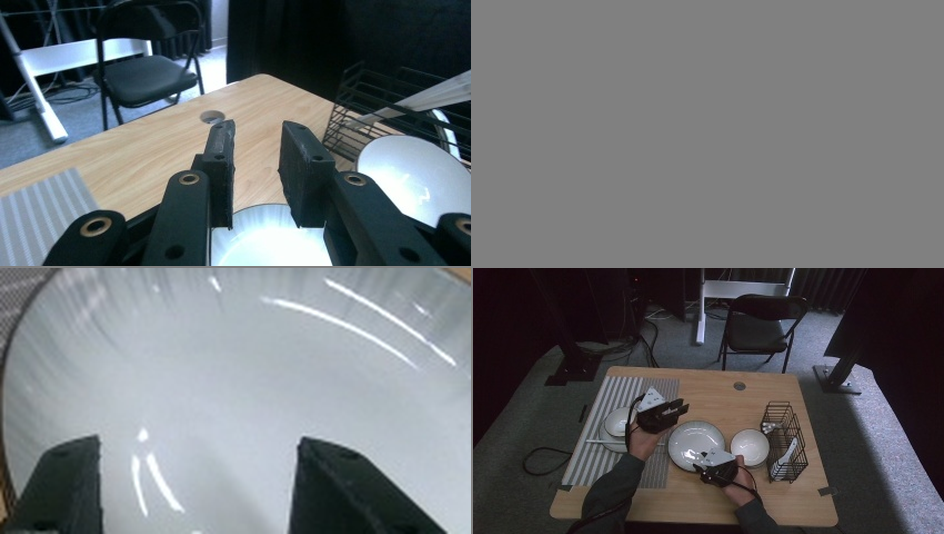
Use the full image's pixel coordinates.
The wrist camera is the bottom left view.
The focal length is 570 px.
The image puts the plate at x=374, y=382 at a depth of 21.8 cm.
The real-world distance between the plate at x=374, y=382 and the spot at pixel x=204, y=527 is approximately 9.0 cm.
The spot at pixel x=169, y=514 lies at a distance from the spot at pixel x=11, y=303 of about 10.6 cm.
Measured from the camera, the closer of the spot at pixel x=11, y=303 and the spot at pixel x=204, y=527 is the spot at pixel x=204, y=527.
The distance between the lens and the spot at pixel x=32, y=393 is 14.6 cm.
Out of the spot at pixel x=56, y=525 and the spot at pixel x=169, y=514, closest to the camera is the spot at pixel x=56, y=525.
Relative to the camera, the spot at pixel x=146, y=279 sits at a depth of 19.3 cm.
